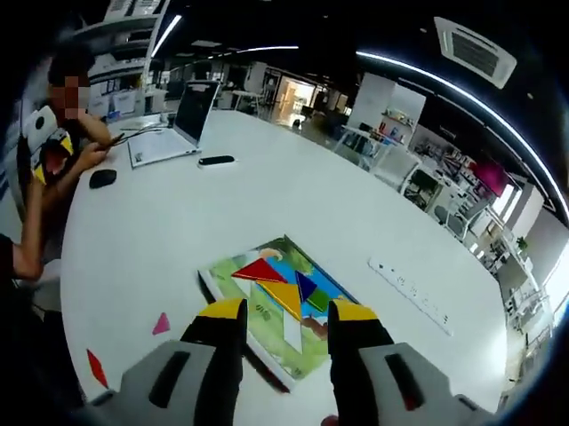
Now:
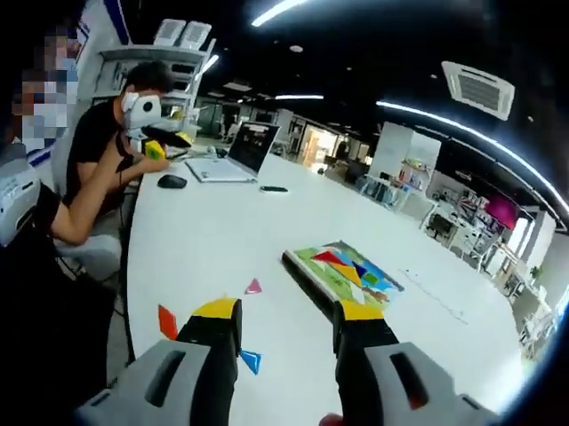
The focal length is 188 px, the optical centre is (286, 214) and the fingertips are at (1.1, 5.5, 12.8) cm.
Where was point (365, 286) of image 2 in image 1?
[308, 315]
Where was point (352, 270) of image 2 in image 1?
[292, 289]
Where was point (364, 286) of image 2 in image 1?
[305, 316]
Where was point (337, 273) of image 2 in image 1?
[267, 298]
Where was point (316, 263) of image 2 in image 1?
[238, 283]
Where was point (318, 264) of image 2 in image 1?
[242, 284]
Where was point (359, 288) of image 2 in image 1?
[297, 322]
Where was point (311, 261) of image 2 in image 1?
[232, 281]
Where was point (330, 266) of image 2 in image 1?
[258, 287]
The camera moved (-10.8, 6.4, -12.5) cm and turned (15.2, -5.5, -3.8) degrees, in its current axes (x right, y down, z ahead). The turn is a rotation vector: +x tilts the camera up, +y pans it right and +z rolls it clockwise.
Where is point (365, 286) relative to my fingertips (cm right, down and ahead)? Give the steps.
In image 1: (308, 315)
Lens distortion: noticeable, but triangulation still works here
With the camera's turn undone = (308, 315) rotated by (-15.2, 5.5, 3.8) degrees = (323, 397)
Shift in y = 397 - 286 = 111 px
Pixels from centre = 397 - 214 = 183 px
Depth = (focal length * move down - pixels from centre * move ahead) / shift = (188 * 6.4 - 183 * (-12.5)) / 111 = (1203.2 - (-2287.5)) / 111 = 3490.7 / 111 = 31.4 cm
Right of the camera ≈ 14.9 cm
Down from the camera ≈ 13.6 cm
Offset = (right, down, depth) - fingertips = (14.9, 13.6, 31.4) - (1.1, 5.5, 12.8) = (13.8, 8.1, 18.6) cm
If I closed now, would that point be between the fingertips? no
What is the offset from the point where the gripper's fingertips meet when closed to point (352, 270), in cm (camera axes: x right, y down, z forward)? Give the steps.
In image 1: (292, 289)
Lens distortion: small
With the camera's turn undone = (292, 289) rotated by (-15.2, 5.5, 3.8) degrees = (305, 357)
Shift in y = 357 - 270 = 87 px
Pixels from centre = 357 - 214 = 143 px
Depth = (focal length * move down - pixels from centre * move ahead) / shift = (188 * 6.4 - 143 * (-12.5)) / 87 = (1203.2 - (-1787.5)) / 87 = 2990.7 / 87 = 34.4 cm
Right of the camera ≈ 12.9 cm
Down from the camera ≈ 11.1 cm
Offset = (right, down, depth) - fingertips = (12.9, 11.1, 34.4) - (1.1, 5.5, 12.8) = (11.8, 5.6, 21.6) cm
If I closed now, would that point be between the fingertips? no
